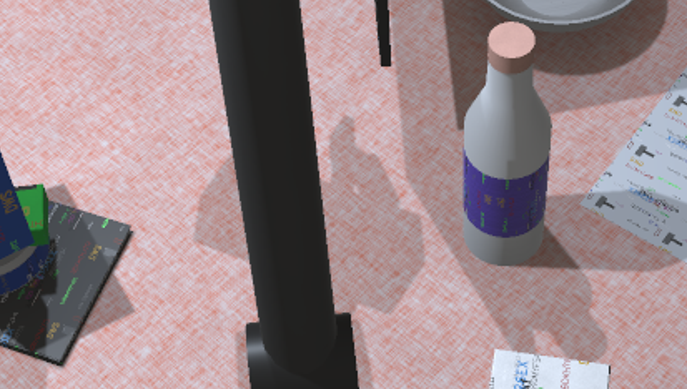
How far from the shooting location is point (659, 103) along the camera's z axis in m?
1.340

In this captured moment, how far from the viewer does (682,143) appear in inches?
51.89

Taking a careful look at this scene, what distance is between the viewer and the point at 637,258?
126.3 cm

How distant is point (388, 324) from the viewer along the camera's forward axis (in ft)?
4.076

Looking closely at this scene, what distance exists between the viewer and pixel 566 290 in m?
1.251

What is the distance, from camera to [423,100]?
4.445 ft

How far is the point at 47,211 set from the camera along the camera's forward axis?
49.39 inches
